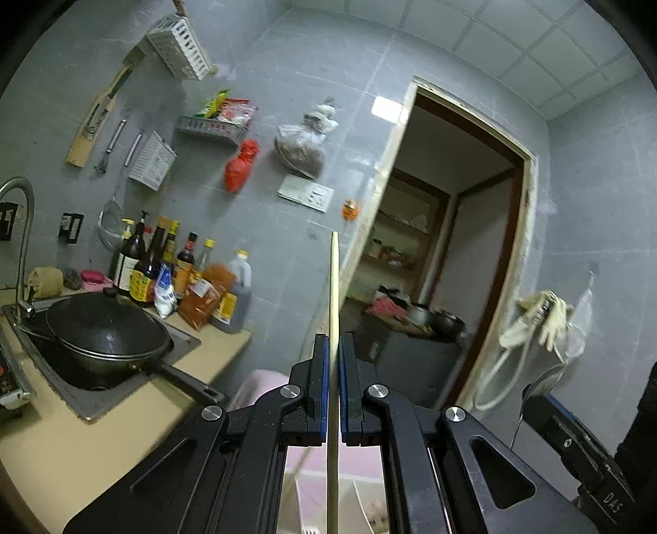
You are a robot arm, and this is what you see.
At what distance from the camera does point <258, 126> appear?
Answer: 785 millimetres
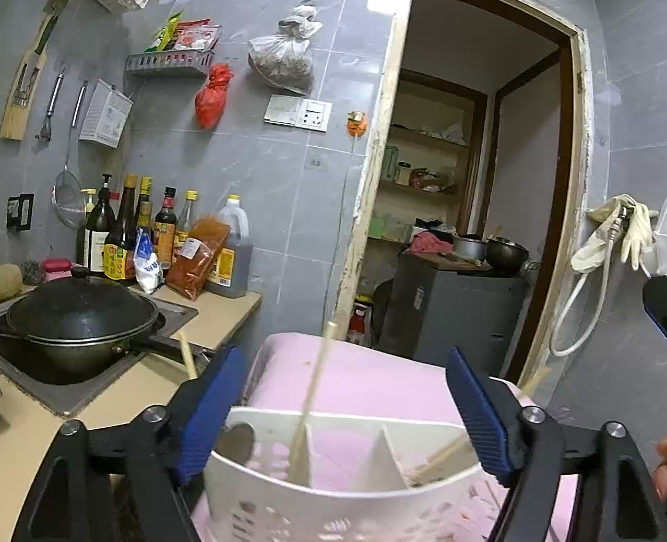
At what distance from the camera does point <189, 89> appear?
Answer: 764 millimetres
